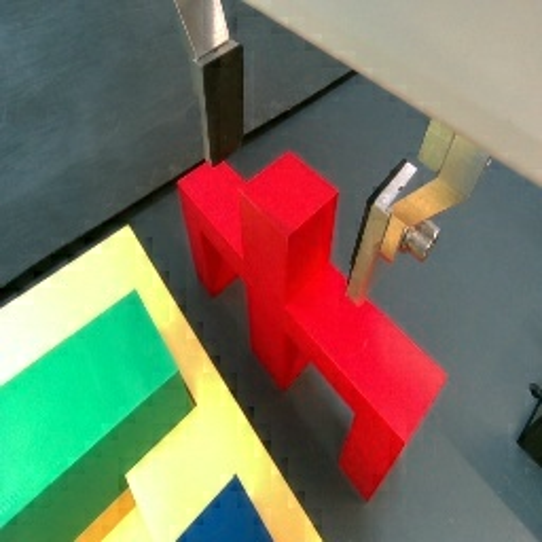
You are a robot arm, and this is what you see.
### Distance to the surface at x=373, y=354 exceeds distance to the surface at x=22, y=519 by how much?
Looks like 0.035m.

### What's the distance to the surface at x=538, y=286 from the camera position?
About 0.234m from the camera.

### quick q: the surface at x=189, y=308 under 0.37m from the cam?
Yes

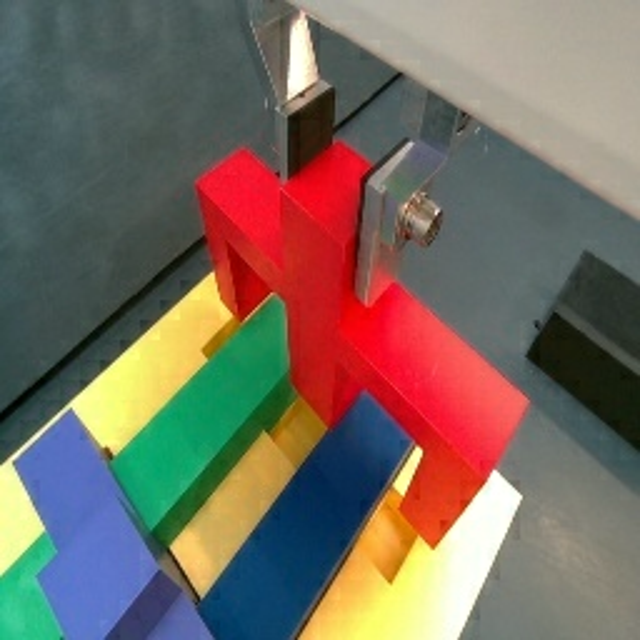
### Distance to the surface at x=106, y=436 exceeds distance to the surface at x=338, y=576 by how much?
Looks like 0.031m.

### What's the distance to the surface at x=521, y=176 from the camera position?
About 0.434m from the camera.

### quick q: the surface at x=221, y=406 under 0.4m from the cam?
Yes

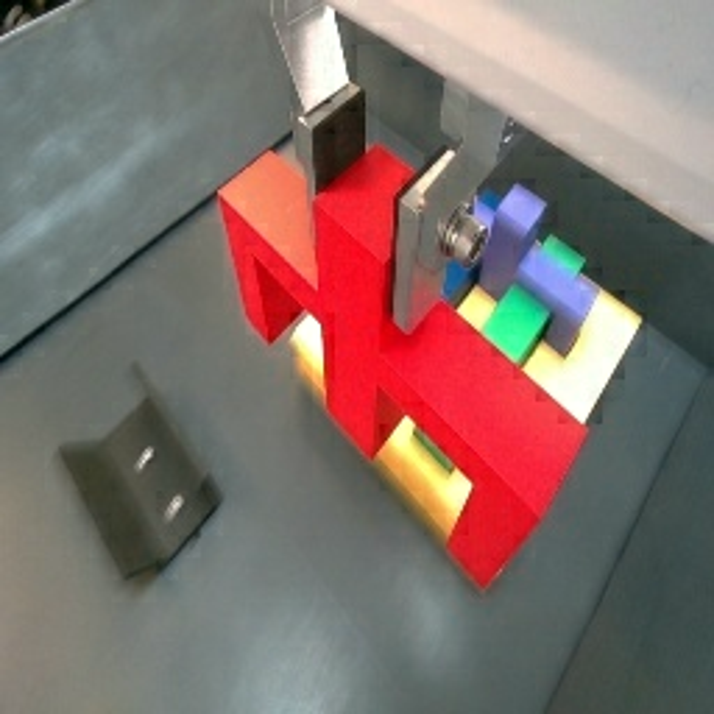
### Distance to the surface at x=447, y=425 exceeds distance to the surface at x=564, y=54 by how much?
Looks like 0.084m.

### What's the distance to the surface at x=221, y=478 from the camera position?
About 0.402m from the camera.

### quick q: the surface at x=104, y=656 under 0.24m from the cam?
No

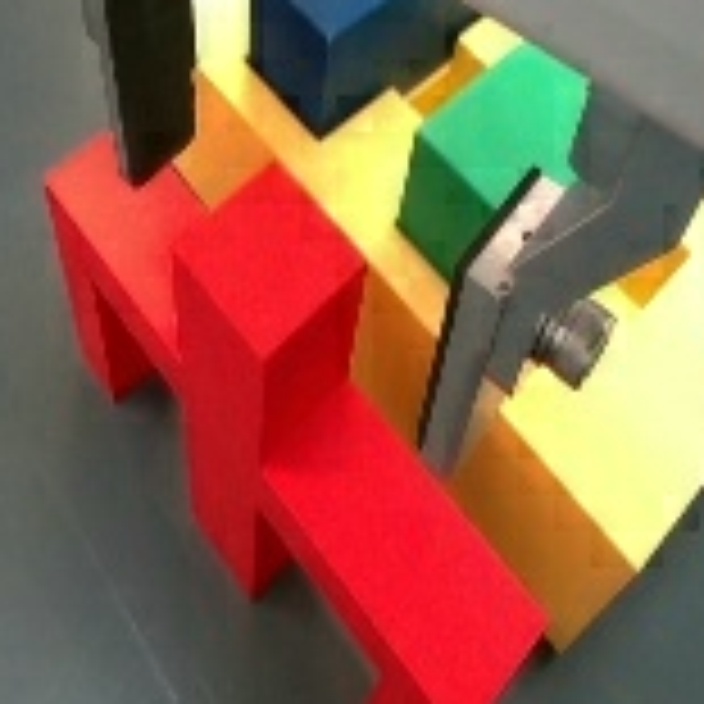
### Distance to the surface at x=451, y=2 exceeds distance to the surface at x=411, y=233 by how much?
Looks like 0.035m.

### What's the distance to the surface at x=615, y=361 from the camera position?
About 0.208m from the camera.

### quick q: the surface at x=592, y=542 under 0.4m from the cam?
Yes

